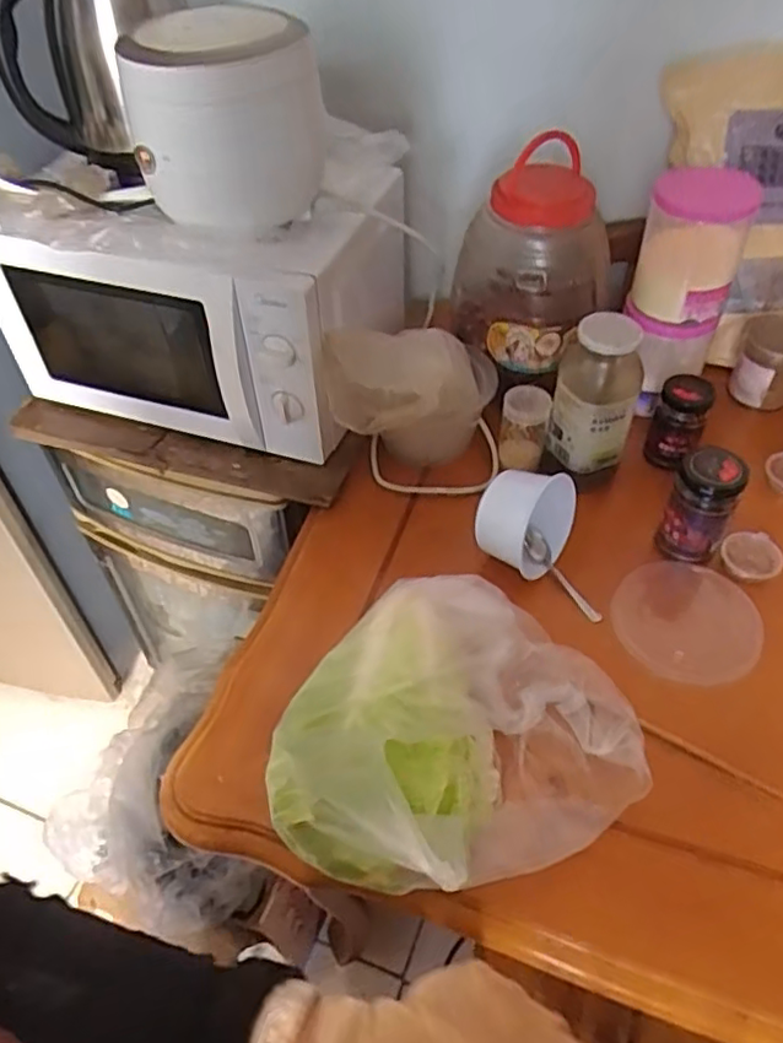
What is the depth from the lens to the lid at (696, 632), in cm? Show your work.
Edge pixels: (611, 623), (763, 624)
Real size parallel to the image plane ≈ 15.4 cm
Size in pixels = √((763 - 611)² + (624 - 623)²) = 152 px
Focal length ≈ 730 px
Distance = focal length · real size / size in pixels = 730 · 15.4 / 152 = 74.0 cm
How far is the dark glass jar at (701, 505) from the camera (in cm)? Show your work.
Edge pixels: (725, 449), (675, 561)
Real size parallel to the image plane ≈ 12.6 cm
Size in pixels = √((725 - 675)² + (561 - 449)²) = 123 px
Distance = focal length · real size / size in pixels = 730 · 12.6 / 123 = 74.8 cm
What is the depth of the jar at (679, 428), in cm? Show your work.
Edge pixels: (697, 376), (662, 469)
Real size parallel to the image plane ≈ 11.6 cm
Size in pixels = √((697 - 662)² + (469 - 376)²) = 99 px
Distance = focal length · real size / size in pixels = 730 · 11.6 / 99 = 85.5 cm
